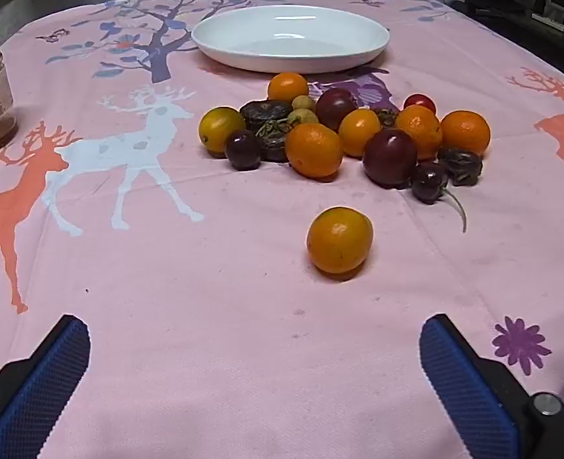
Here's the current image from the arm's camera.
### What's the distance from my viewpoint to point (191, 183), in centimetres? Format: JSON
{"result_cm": 28.9}

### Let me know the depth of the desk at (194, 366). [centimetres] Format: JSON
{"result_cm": 18.1}

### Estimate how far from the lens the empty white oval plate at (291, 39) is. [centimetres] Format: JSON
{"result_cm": 51.7}

